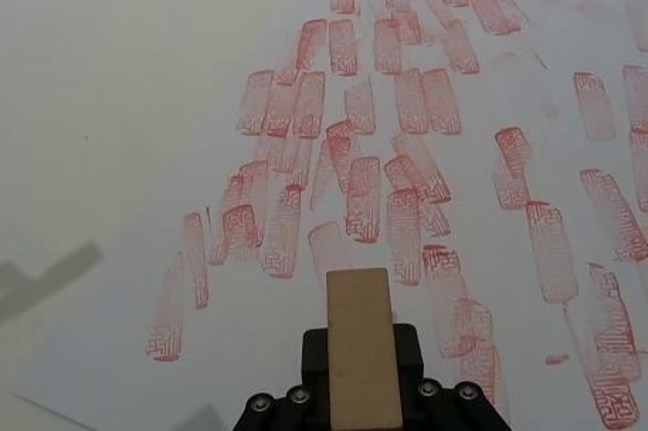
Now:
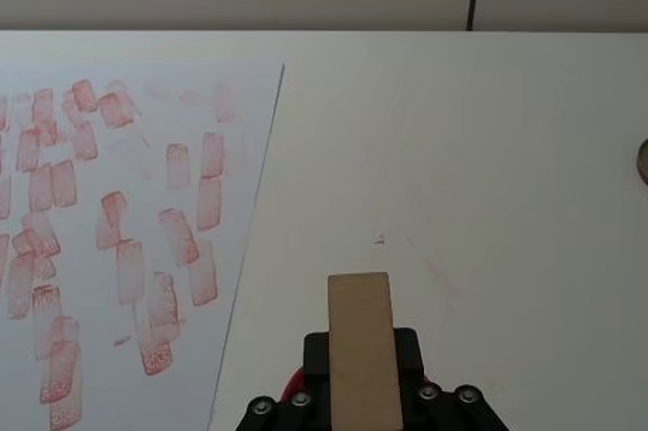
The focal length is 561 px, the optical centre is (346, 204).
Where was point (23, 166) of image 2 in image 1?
[384, 66]
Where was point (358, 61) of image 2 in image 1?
out of view
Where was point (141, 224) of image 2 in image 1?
[556, 183]
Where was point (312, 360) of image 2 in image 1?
on the gripper
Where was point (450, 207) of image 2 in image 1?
out of view
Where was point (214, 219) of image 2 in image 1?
out of view
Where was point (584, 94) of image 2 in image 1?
out of view
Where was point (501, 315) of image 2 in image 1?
out of view
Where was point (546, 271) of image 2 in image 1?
out of view
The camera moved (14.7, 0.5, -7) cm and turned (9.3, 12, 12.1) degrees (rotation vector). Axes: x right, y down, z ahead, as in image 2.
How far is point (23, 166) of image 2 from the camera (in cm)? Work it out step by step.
In image 1: (384, 66)
Lens distortion: small
Without the rotation = (384, 66) rotated by (-9.3, -12, -12.1) degrees = (247, 166)
Parallax in x = 247 - 23 = 224 px
Pixels from centre = 247 - 346 = -99 px
Depth = (focal length * move right - pixels from centre * move ahead) / parallax = (561 * 14.7 - (-99) * (-7)) / 224 = (8246.7 - 693) / 224 = 7553.7 / 224 = 33.7 cm
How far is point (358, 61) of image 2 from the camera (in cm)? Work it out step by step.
In image 1: out of view, so can't triangulate
Estimated depth ~ 38.9 cm
